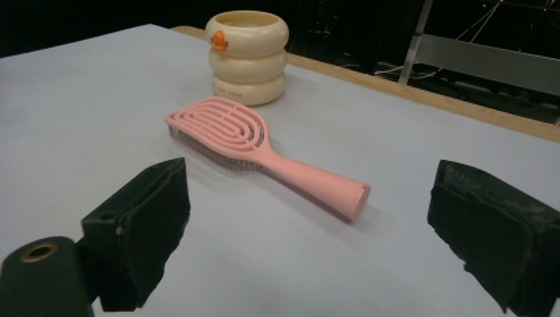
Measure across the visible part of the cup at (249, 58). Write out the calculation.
Actual size ≈ 9.5 cm
Endpoints: (209, 58), (285, 58)
Size in the image = 285 - 209 = 76 px
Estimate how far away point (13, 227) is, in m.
0.224
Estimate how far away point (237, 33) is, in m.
0.321
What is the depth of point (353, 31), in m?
2.004
